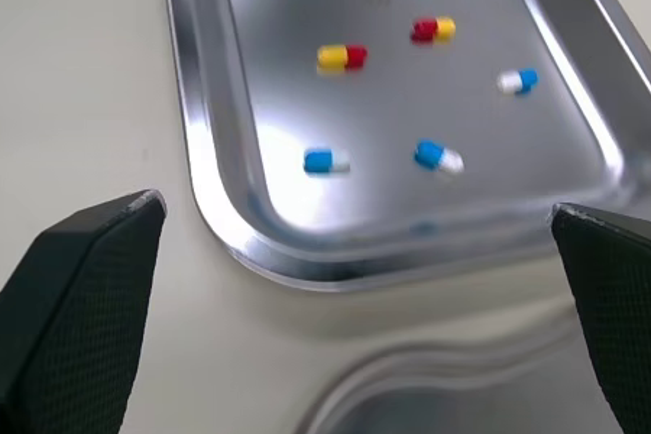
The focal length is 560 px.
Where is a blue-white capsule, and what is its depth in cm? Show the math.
Pixel: (434, 156)
Endpoints: (416, 149), (463, 168)
Size in the image = sqrt((463 - 416)**2 + (168 - 149)**2) = 51 px
True size ~ 2.1 cm
Distance = focal length * true size / size in the image = 560 * 2.1 / 51 = 23.1 cm
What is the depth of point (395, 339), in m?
0.193
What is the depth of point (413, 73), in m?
0.260
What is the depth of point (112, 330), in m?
0.076
